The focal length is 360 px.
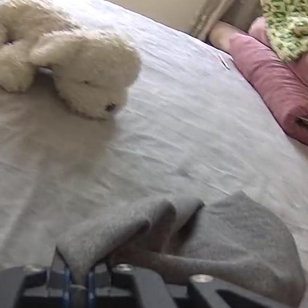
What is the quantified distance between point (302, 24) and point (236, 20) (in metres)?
1.436

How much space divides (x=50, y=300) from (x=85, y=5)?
115.8cm

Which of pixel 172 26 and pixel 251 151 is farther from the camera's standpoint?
pixel 172 26

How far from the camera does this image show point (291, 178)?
26.60 inches

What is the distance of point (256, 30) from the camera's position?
1290 mm

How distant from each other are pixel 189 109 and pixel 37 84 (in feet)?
1.042

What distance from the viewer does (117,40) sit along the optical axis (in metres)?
0.480

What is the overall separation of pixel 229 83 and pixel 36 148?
32.05 inches

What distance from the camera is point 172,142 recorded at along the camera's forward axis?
1.805 ft

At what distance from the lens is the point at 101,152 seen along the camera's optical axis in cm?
43.8

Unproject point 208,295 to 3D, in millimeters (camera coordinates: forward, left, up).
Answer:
(86, -15, -35)

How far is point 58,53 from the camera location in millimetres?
439

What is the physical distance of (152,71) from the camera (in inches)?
31.92

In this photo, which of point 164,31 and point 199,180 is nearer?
point 199,180

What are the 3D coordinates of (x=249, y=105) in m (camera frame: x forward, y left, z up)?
(0.964, -0.267, 0.132)

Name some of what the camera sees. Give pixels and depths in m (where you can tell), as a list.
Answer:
- grey sweatshirt [215,241]
- white plush dog [52,59]: 0.439 m

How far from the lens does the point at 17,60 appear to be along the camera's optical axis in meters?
0.445

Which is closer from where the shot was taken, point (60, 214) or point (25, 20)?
point (60, 214)
